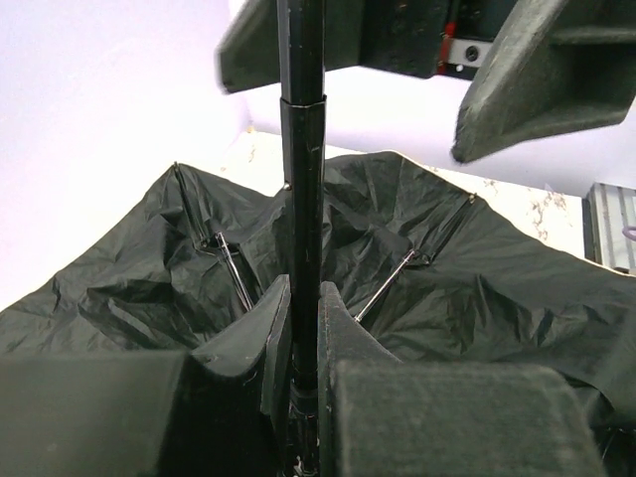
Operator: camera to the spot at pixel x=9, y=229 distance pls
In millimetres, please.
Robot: around 466mm
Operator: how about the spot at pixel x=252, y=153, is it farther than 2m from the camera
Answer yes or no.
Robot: no
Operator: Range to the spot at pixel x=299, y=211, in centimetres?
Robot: around 9.9cm
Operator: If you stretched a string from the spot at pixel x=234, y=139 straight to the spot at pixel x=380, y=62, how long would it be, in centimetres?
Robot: around 76.4cm
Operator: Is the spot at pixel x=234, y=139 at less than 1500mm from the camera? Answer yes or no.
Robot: yes
